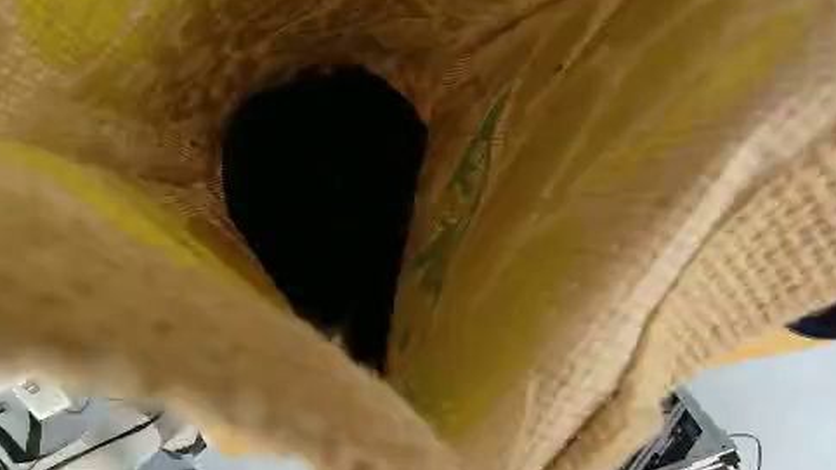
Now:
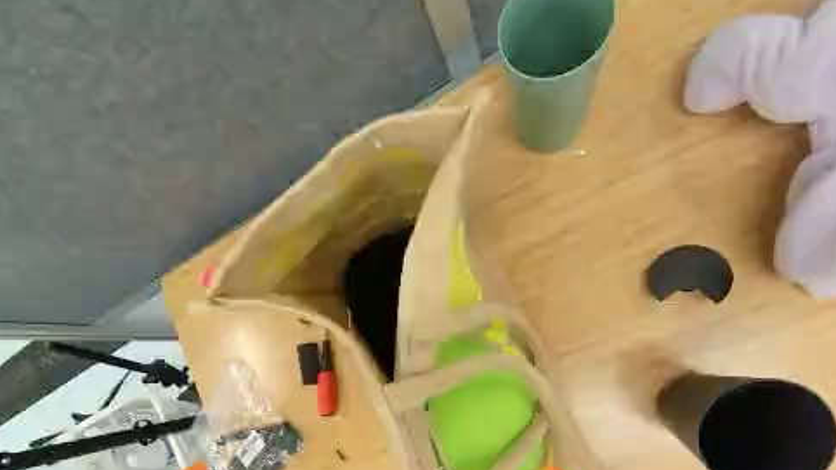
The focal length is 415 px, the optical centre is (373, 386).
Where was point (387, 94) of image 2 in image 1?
out of view
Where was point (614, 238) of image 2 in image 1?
out of view
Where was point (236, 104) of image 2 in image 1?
out of view
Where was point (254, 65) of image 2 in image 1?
out of view
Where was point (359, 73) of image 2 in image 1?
out of view
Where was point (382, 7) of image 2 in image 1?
out of view
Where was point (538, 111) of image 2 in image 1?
out of view
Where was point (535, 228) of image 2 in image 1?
out of view
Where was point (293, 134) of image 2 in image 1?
out of view
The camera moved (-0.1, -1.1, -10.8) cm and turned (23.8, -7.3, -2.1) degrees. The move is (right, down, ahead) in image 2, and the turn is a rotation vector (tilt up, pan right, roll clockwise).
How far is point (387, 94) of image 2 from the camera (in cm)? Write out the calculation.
In image 1: out of view, so can't triangulate
Estimated depth ≈ 50.4 cm
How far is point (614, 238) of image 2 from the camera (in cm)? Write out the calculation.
In image 1: out of view, so can't triangulate
Estimated depth ≈ 46.0 cm
